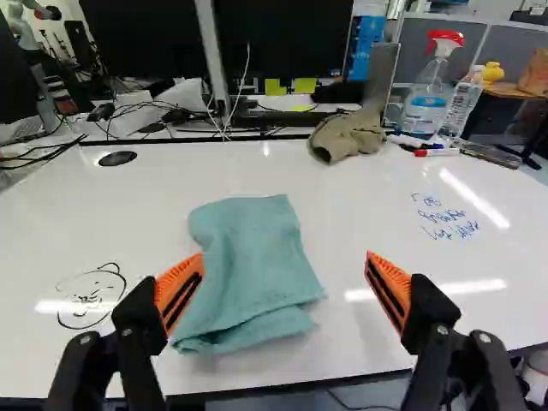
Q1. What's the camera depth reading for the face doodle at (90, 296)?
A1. 9.7 inches.

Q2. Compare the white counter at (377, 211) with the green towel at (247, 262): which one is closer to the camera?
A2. The green towel.

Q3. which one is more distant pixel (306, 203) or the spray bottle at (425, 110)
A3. The spray bottle at (425, 110).

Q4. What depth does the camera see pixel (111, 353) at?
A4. 4.0 inches.

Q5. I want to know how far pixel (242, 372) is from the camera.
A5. 7.5 inches.

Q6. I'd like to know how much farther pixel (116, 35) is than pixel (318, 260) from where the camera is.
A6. 6.6 inches.

